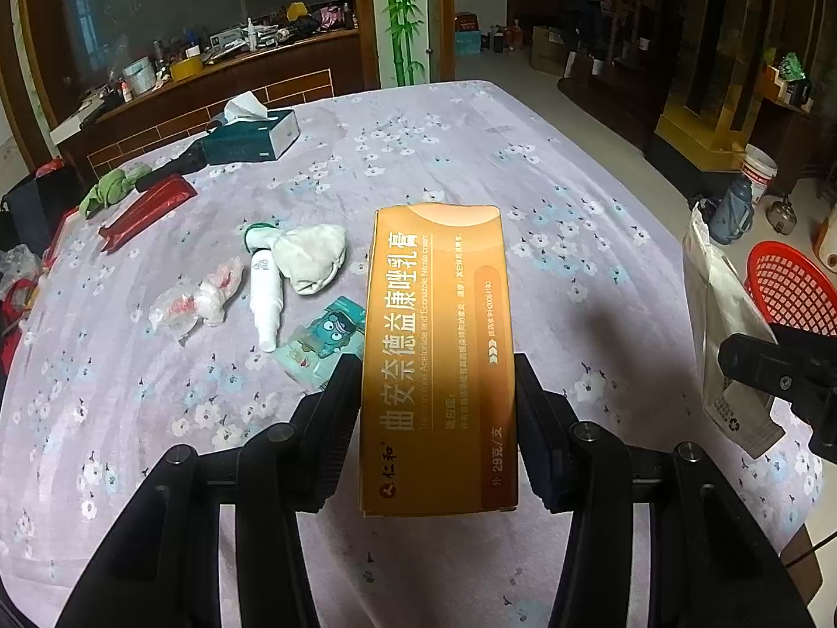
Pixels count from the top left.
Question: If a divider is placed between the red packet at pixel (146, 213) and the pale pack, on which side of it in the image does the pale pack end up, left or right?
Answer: right

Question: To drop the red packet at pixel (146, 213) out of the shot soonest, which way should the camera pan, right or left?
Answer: right

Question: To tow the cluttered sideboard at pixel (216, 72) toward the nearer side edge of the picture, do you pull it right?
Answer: no

